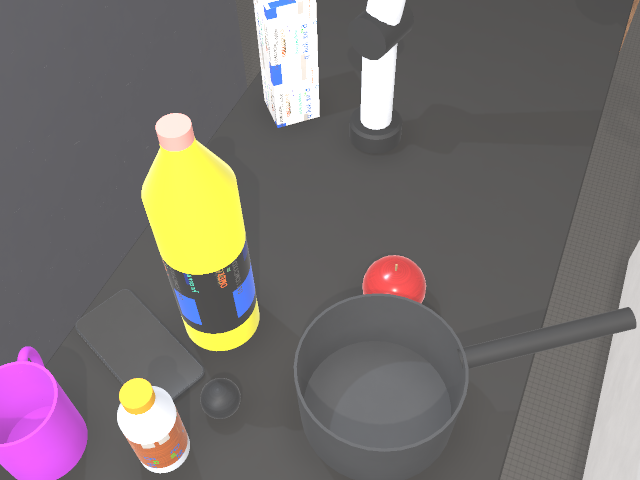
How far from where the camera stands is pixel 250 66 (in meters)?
2.217

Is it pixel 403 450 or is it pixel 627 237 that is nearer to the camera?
pixel 403 450

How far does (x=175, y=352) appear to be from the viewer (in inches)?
31.82

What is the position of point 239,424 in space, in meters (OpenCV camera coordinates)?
(-0.086, 0.197, 0.763)

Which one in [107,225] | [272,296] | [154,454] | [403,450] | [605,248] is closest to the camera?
[403,450]

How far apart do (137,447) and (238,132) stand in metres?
0.502

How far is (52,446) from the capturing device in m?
0.688

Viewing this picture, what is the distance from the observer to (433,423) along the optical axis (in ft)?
2.476

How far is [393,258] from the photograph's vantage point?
2.667ft

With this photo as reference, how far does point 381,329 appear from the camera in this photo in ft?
2.611

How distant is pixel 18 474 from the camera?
2.322ft

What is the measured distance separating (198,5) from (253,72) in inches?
28.28

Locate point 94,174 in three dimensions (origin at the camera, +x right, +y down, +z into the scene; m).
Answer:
(-0.418, -0.121, 1.323)

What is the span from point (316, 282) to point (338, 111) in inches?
12.00

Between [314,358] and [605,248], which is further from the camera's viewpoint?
[605,248]

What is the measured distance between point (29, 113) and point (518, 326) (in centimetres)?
79.6

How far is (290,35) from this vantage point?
0.918 meters

